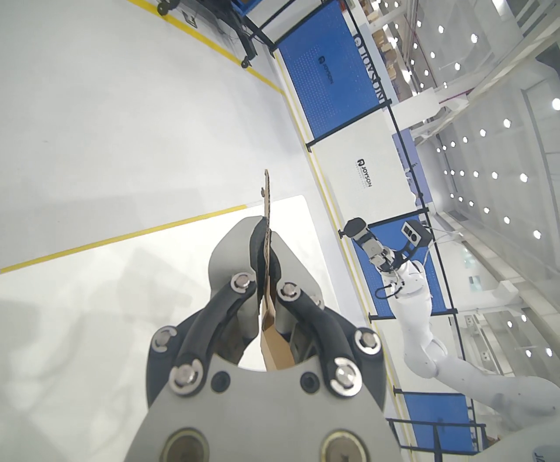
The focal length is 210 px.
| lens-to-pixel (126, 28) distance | 41.9 inches. |
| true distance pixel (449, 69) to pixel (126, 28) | 242.0 inches. |
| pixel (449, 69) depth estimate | 162.0 inches. |
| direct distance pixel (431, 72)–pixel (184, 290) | 264.3 inches. |
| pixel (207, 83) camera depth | 60.8 inches. |
